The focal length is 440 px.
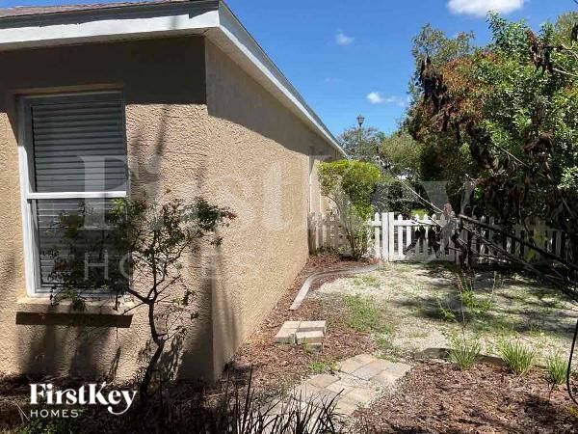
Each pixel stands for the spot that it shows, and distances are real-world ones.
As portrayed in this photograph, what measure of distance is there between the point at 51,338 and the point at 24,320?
307 millimetres

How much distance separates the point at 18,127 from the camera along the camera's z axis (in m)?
4.18

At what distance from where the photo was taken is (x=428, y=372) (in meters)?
4.06

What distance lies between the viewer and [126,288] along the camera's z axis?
3.37 m

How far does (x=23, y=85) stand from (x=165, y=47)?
1.43 m

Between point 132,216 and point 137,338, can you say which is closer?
point 132,216

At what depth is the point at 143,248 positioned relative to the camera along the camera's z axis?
3.54 m

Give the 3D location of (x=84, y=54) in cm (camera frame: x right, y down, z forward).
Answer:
(-184, -146, 394)

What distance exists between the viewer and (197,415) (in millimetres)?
2719

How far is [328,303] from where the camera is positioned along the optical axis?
649cm

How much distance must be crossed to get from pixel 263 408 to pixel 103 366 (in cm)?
173

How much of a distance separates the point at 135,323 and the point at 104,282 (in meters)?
0.93

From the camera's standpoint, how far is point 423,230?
7.30 feet

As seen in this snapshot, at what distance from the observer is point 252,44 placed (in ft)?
15.0

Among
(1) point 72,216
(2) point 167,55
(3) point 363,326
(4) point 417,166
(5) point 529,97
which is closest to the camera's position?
(1) point 72,216

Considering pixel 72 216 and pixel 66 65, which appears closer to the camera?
pixel 72 216

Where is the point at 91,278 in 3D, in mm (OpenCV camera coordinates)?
(-1467, 456, 3270)

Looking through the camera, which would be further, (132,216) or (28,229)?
(28,229)

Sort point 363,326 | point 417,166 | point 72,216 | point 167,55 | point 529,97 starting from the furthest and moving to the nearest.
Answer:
point 417,166 → point 529,97 → point 363,326 → point 167,55 → point 72,216

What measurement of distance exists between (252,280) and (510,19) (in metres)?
5.28

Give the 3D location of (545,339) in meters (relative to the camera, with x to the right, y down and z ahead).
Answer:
(2.92, 1.38, 4.99)

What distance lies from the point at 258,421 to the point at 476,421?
1.71 metres

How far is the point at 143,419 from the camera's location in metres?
2.83
